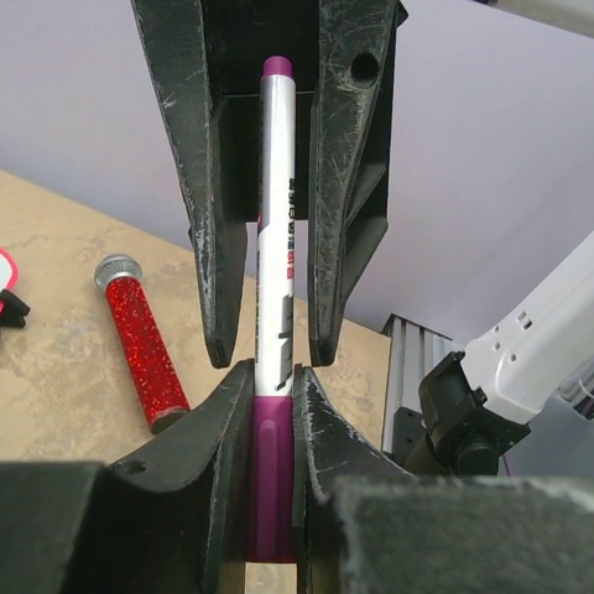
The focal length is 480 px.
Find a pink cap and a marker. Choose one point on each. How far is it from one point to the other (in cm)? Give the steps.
Pink cap: at (276, 64), depth ≈ 14.4 cm
Marker: at (274, 439), depth ≈ 11.8 cm
Offset in the image plane ≈ 10.5 cm
Depth offset = 14.4 − 11.8 = 2.6 cm
Straight-line distance = √(offset in the image plane² + depth offset²) = √(10.5² + 2.6²) = 10.8 cm
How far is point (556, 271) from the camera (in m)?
0.36
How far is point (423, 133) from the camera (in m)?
0.59
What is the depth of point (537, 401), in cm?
37.5
